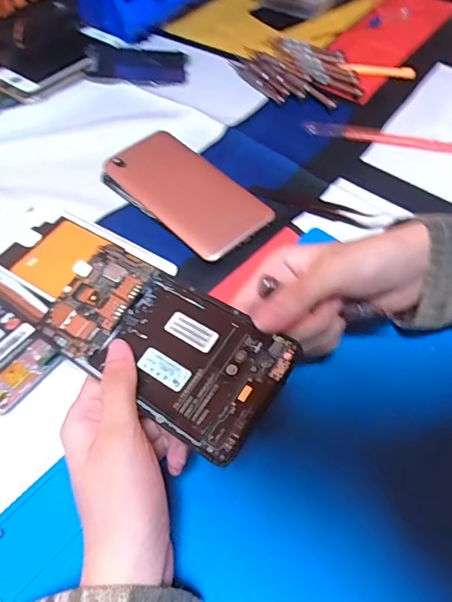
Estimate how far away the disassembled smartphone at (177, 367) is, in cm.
27.0
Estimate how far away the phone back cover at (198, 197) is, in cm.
42.0
